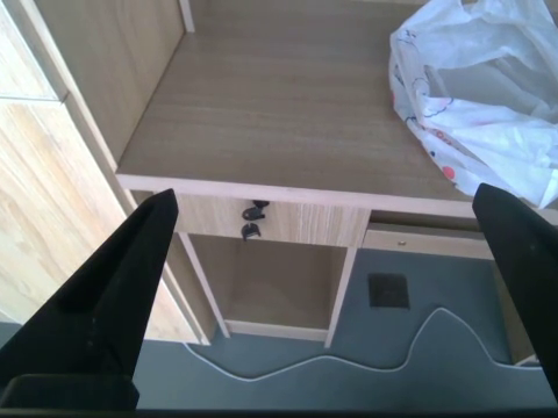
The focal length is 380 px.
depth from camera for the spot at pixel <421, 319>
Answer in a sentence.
I'd estimate 1083 millimeters.
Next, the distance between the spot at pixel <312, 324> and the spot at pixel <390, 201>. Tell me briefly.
approx 581 millimeters
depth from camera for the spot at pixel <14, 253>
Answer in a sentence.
The camera is 662 millimeters from the spot at pixel <14, 253>.
